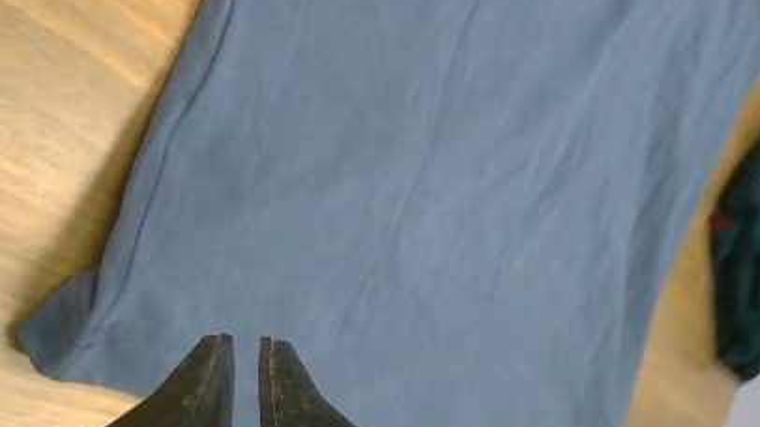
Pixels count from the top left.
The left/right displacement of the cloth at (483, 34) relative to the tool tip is 10.7 cm to the right.
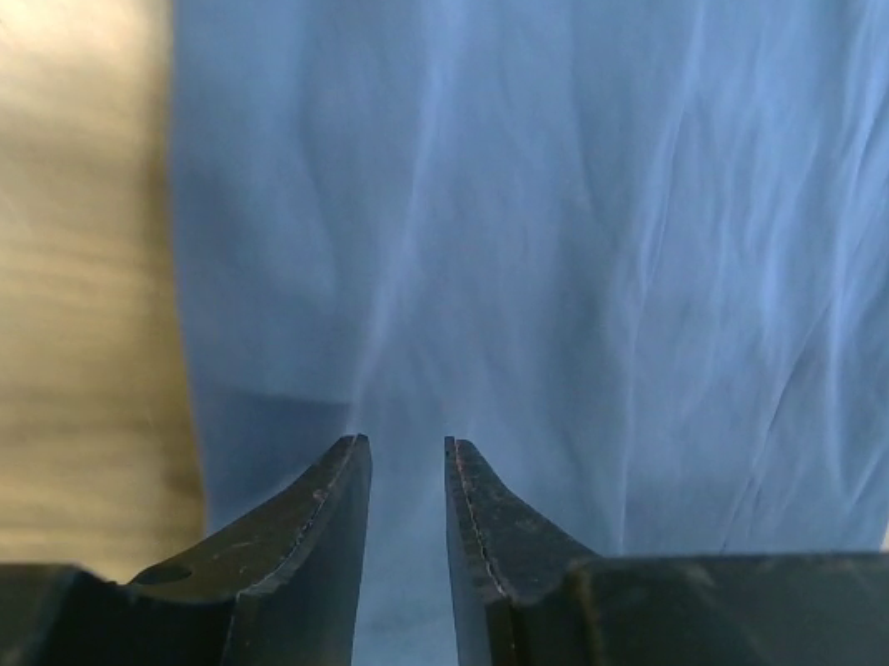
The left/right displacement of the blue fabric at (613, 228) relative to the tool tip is 6.1 cm to the right.
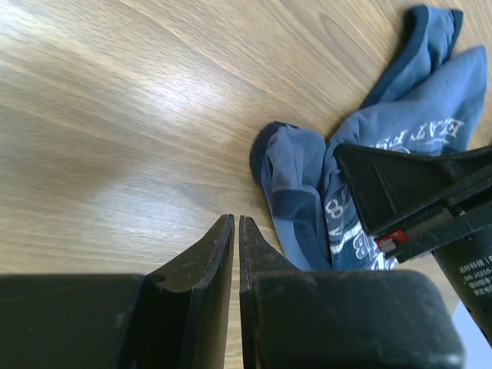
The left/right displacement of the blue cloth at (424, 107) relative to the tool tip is 16.6 cm to the right.
